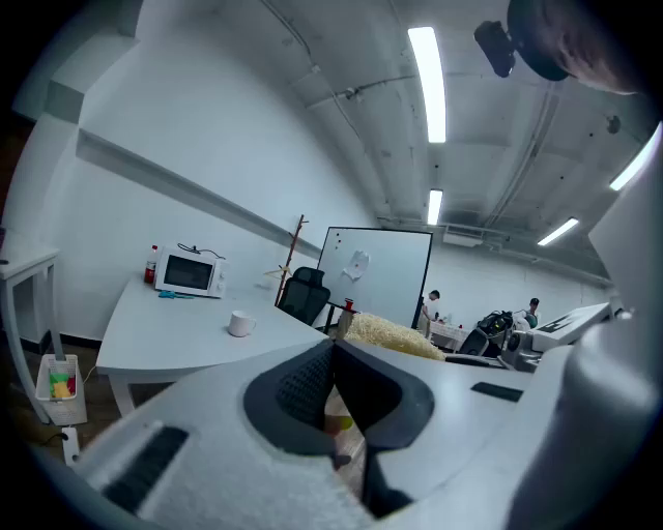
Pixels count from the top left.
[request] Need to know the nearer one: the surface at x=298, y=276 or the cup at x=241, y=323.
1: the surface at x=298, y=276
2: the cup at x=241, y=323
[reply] 2
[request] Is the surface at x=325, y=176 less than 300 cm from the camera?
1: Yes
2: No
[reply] 1
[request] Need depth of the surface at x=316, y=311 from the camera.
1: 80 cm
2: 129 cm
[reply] 2
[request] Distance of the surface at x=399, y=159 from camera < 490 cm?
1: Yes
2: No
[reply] 1
